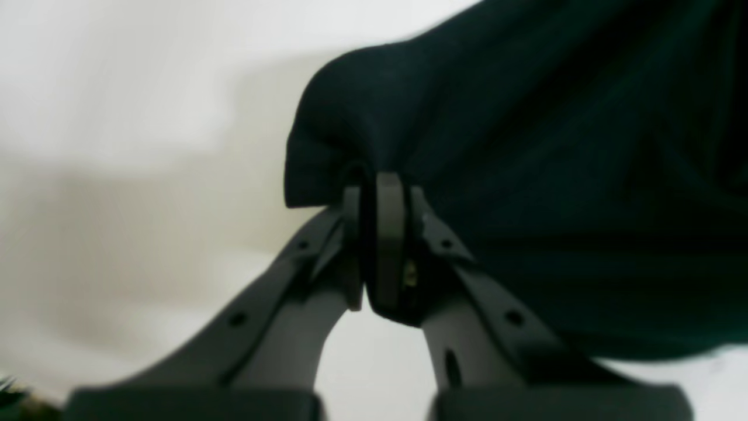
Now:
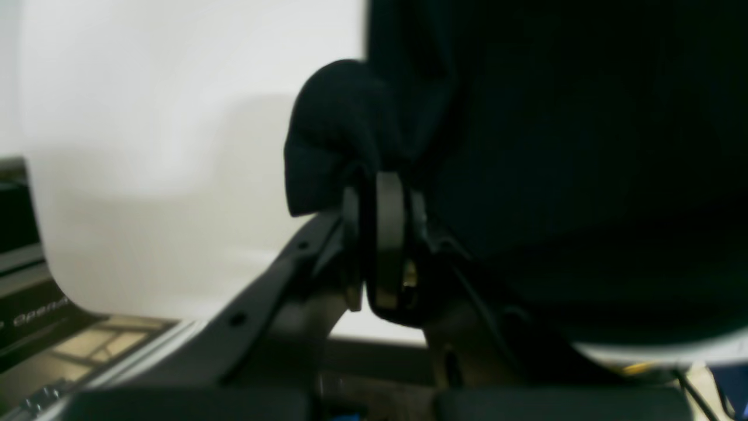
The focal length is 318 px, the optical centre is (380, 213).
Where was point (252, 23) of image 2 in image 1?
[170, 46]
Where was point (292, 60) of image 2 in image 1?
[206, 102]
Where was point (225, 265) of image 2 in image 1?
[48, 320]
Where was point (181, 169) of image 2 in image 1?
[22, 184]
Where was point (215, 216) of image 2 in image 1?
[51, 255]
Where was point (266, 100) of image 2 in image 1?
[161, 136]
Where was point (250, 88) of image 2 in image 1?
[146, 116]
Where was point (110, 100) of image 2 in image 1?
out of view
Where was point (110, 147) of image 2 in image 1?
out of view
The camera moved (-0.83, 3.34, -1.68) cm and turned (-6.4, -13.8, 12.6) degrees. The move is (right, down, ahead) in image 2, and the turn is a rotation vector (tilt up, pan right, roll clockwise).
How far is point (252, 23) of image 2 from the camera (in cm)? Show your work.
In image 1: (170, 46)
Lens distortion: small
With the camera's turn undone = (170, 46) rotated by (6.4, 13.8, -12.6) degrees = (227, 63)
Parallax in y = 63 - 23 = 40 px
Pixels from centre = 63 - 213 = -150 px
Depth = (focal length · move down - pixels from centre · move ahead) / parallax = (318 · 3.34 - (-150) · (-1.68)) / 40 = (1062.12 - 252) / 40 = 810.12 / 40 = 20.3 cm
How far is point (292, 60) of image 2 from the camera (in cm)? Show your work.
In image 1: (206, 102)
Lens distortion: small
With the camera's turn undone = (206, 102) rotated by (6.4, 13.8, -12.6) degrees = (269, 105)
Parallax in y = 105 - 60 = 45 px
Pixels from centre = 105 - 213 = -108 px
Depth = (focal length · move down - pixels from centre · move ahead) / parallax = (318 · 3.34 - (-108) · (-1.68)) / 45 = (1062.12 - 181.44) / 45 = 880.68 / 45 = 19.6 cm
